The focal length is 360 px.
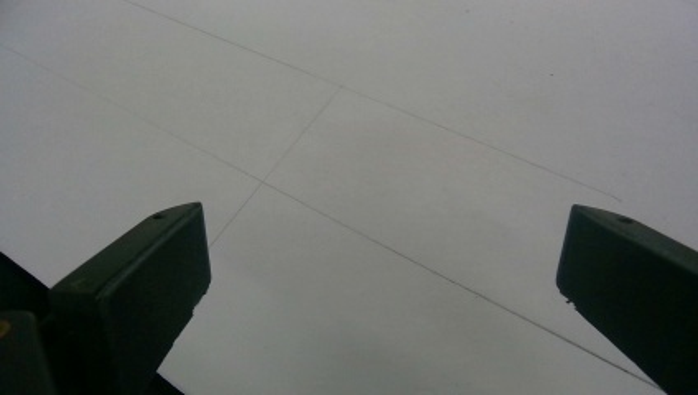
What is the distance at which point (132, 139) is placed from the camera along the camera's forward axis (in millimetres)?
238

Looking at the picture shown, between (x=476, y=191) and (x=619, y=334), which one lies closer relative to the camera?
(x=619, y=334)

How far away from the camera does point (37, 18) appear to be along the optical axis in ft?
0.994

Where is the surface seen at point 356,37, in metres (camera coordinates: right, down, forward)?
(0.006, -0.127, 0.284)

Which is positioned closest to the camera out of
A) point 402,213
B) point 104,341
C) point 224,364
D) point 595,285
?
point 104,341

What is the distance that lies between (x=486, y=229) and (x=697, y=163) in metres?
0.142

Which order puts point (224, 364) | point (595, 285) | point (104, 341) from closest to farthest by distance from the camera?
point (104, 341) < point (595, 285) < point (224, 364)

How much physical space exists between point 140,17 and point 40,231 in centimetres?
19.8

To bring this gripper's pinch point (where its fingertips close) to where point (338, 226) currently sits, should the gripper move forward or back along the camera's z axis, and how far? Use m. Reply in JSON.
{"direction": "forward", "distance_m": 0.090}

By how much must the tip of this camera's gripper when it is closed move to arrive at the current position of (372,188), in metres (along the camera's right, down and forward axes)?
(0.006, -0.012, 0.102)

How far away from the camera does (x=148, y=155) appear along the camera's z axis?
23.1cm

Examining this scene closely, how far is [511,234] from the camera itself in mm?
198

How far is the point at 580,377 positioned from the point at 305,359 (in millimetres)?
127

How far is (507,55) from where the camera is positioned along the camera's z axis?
270 mm

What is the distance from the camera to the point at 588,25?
0.285 m

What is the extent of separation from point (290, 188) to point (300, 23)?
0.517 feet

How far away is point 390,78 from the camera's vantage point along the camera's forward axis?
26.0cm

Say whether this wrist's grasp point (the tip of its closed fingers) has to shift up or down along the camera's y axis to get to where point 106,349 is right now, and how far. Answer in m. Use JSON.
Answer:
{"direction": "down", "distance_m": 0.018}

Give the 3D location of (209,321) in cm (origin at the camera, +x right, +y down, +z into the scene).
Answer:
(-6.9, 6.2, 17.8)

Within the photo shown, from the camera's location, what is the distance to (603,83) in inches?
9.95

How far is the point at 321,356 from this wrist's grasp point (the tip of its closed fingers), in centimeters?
9.2

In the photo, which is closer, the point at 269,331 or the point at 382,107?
the point at 269,331

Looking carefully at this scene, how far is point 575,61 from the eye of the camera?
0.869 ft

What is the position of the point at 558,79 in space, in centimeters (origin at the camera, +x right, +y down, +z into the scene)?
(15.1, -8.4, 25.6)

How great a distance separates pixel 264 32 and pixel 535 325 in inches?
10.97

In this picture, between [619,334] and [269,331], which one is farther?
[269,331]
